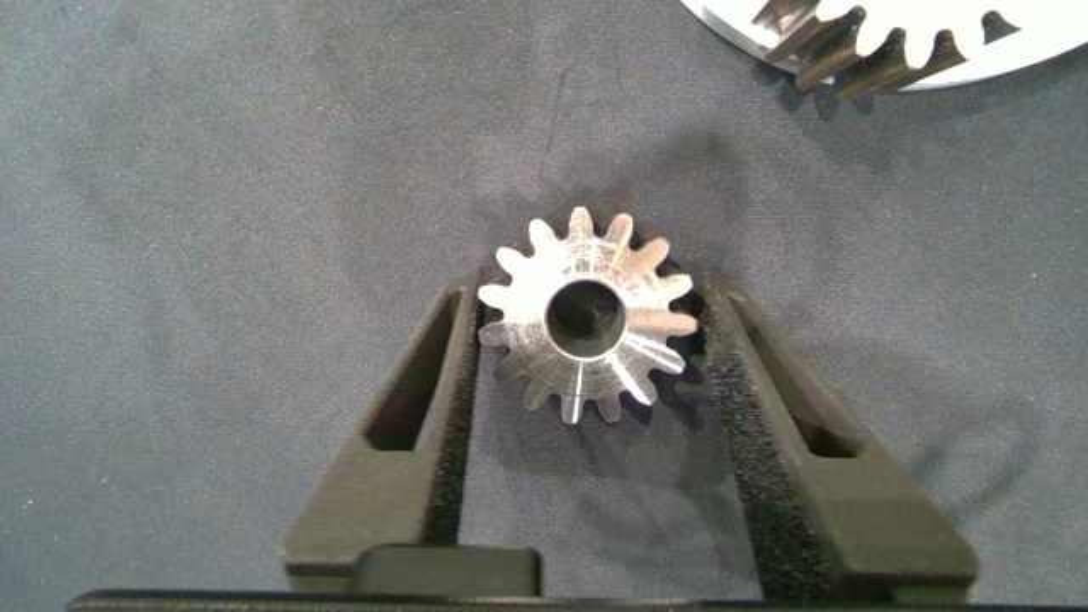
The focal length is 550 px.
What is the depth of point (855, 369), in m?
0.13
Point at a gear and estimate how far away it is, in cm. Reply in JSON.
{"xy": [587, 325], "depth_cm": 12.4}
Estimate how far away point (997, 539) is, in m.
0.14
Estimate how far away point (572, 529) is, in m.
0.14
